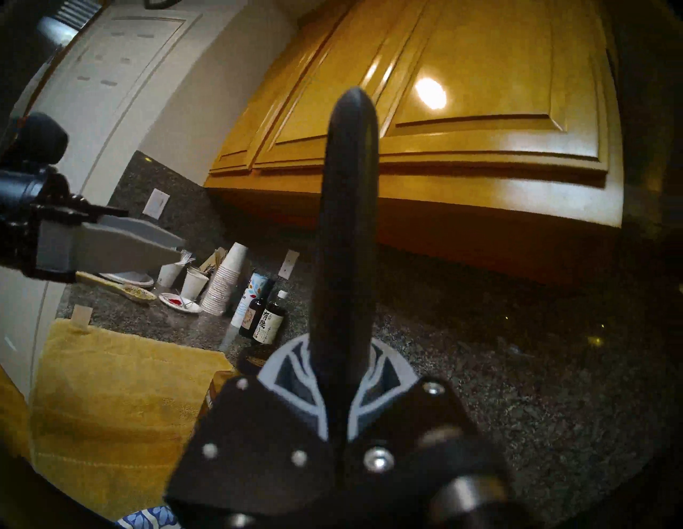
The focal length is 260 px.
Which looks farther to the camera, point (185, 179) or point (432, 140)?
point (185, 179)

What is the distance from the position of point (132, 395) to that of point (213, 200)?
39.48 inches

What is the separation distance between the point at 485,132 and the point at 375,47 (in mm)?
484

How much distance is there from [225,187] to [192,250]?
38.4cm

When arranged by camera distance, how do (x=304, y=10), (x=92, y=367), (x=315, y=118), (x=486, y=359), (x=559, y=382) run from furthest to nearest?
(x=304, y=10), (x=315, y=118), (x=486, y=359), (x=559, y=382), (x=92, y=367)

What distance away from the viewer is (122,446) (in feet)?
0.779

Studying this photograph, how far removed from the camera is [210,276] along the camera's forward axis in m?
1.142

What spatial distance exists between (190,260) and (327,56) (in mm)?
969

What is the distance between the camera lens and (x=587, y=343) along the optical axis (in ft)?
1.275

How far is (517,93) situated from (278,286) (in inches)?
34.97

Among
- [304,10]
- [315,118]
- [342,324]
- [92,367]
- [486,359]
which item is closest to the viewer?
[342,324]

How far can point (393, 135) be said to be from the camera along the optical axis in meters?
0.462

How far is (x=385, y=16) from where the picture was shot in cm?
64.9

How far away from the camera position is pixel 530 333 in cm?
46.0

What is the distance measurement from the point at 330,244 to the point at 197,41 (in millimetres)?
1499

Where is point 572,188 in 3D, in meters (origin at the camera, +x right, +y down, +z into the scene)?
(0.279, -0.088, 0.263)

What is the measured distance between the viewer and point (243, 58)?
3.636ft

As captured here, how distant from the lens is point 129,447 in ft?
0.794

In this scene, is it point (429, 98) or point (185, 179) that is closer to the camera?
point (429, 98)

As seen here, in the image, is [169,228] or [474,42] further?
[169,228]

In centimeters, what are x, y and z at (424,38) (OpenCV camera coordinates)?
(19.4, -49.8, 49.9)

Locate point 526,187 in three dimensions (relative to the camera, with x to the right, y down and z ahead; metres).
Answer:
(0.240, -0.096, 0.300)

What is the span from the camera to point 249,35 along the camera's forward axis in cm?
109.4
